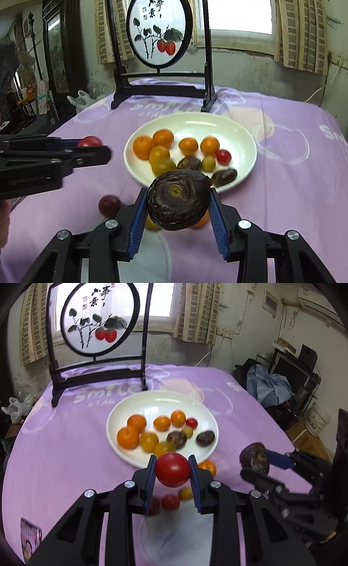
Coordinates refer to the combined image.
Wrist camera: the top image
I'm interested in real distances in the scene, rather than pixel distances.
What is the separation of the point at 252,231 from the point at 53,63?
206.4cm

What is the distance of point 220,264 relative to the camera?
0.540 ft

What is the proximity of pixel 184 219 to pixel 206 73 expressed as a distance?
0.436 metres

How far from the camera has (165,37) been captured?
0.436m

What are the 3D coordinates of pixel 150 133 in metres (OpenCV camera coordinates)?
(-0.055, -0.018, 0.395)

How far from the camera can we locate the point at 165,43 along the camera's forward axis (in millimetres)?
447

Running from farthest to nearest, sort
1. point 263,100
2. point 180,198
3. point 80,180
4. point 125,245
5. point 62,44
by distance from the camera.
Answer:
point 62,44 > point 263,100 > point 80,180 > point 180,198 > point 125,245

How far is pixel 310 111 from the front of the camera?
42.2cm

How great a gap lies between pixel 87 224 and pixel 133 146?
17.1 centimetres

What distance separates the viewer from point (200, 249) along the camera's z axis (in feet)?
0.614

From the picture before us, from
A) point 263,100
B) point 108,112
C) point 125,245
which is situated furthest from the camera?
point 108,112

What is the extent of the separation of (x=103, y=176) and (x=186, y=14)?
43.1 cm

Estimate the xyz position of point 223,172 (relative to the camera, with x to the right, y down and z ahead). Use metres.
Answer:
(0.074, 0.047, 0.243)

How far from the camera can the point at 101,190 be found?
288 millimetres

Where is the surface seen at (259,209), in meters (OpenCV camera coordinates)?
(0.132, 0.104, 0.220)

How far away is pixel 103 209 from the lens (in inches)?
8.79

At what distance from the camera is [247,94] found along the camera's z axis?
54.5cm

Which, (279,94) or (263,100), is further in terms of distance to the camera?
(279,94)

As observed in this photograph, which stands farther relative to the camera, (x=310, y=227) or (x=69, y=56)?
(x=69, y=56)

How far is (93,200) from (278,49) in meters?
1.030

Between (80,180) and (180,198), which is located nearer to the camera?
(180,198)

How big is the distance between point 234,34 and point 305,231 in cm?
111.3

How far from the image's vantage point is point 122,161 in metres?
0.349
